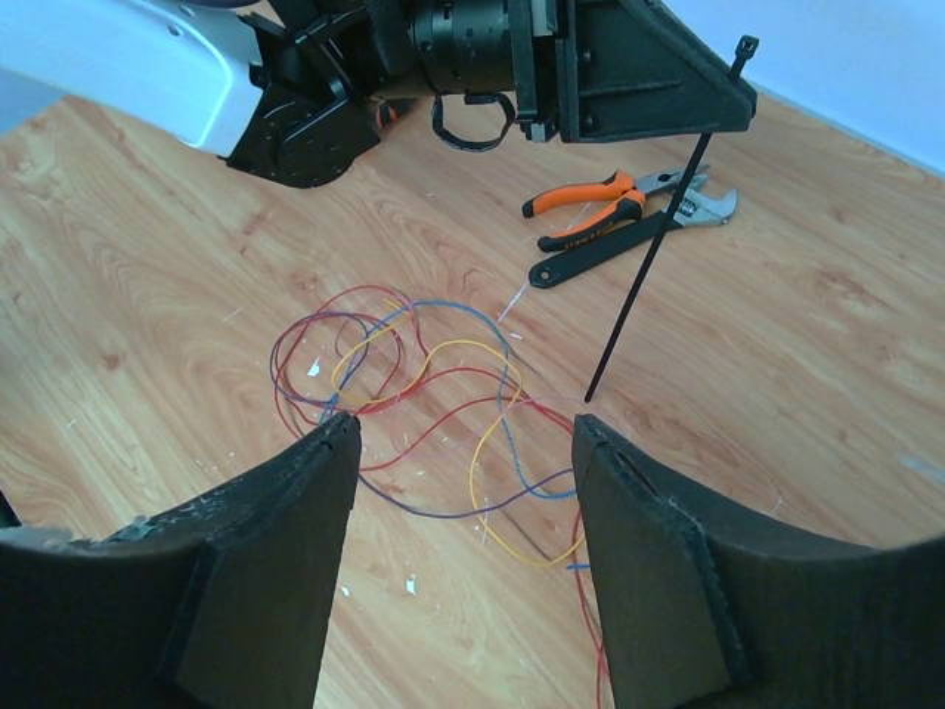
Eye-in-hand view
hmm, the black-handled wrench at pixel (622, 244)... left of my hand or right? -> right
distance camera the black-handled wrench at pixel (622, 244)
Give it in centimetres. A rough figure will do. Don't use digits. -> forty-seven centimetres
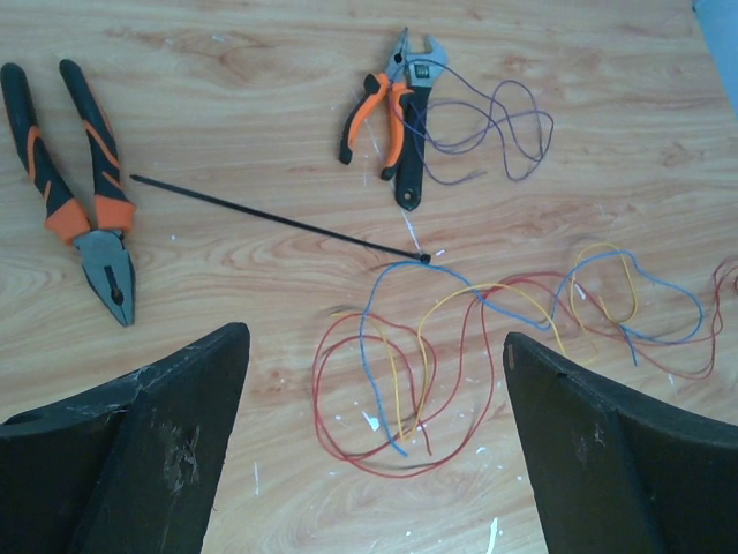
hmm, the adjustable wrench at pixel (409, 170)... left of my hand or right? -> right
distance camera the adjustable wrench at pixel (409, 170)
Give it in centimetres. A rough figure will do. Don't use digits. -> forty-one centimetres
